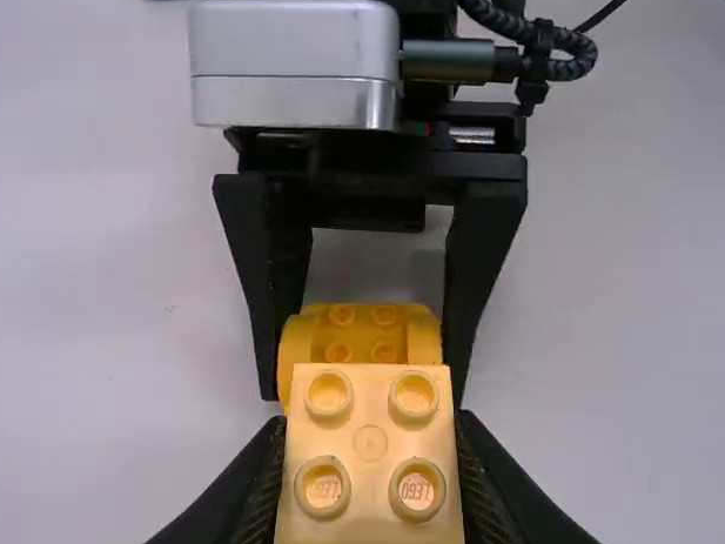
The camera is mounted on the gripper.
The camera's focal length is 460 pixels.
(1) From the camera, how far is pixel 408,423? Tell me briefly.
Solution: About 8.7 cm.
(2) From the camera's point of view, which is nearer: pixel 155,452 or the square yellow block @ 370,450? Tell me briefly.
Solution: The square yellow block @ 370,450, by the look of it.
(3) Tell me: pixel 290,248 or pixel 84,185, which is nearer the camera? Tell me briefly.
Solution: Looks like pixel 290,248.
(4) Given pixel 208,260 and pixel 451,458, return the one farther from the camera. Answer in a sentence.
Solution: I think pixel 208,260.
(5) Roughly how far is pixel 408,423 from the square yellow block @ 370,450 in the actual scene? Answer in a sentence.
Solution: I get 0.9 cm.
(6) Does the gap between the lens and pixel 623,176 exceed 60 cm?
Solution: no
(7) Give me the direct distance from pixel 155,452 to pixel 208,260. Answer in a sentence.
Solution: I get 9.1 cm.
